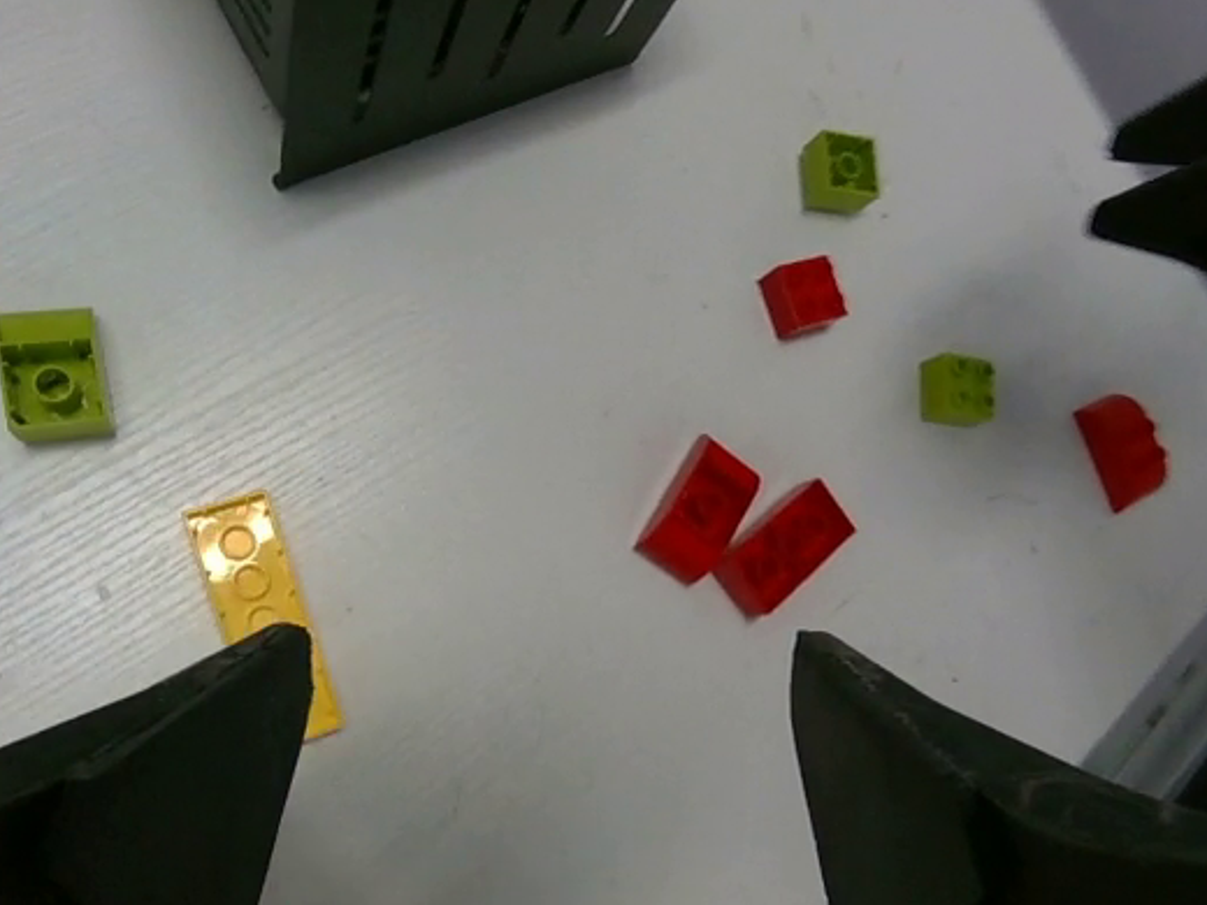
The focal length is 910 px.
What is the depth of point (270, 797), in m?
0.129
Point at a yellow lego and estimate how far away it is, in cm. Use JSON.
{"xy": [237, 544], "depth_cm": 34.7}
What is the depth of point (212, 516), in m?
0.346
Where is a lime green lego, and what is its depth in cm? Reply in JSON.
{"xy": [52, 372], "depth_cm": 32.0}
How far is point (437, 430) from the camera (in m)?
0.386
